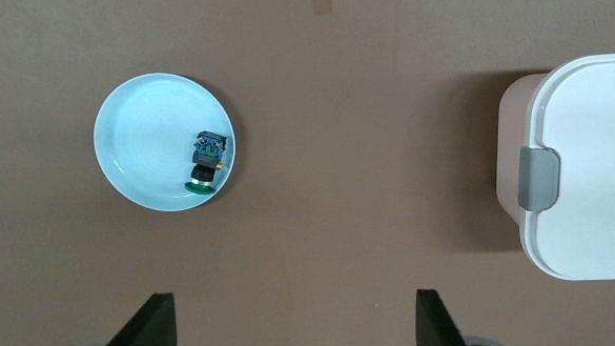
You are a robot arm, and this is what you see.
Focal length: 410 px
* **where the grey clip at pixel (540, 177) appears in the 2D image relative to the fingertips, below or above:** above
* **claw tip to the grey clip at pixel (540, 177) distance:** 33.2cm
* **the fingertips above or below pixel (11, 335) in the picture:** above
